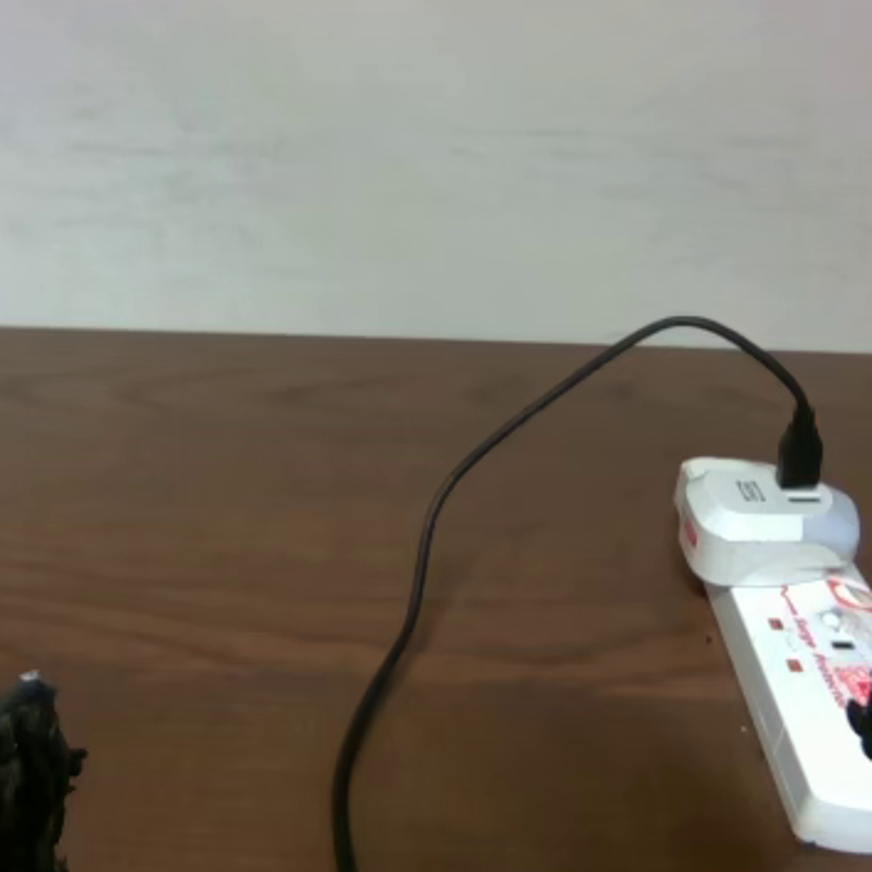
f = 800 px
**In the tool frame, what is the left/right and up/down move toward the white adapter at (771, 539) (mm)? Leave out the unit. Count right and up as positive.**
133, -98

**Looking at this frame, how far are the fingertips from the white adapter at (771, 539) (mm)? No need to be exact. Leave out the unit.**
264

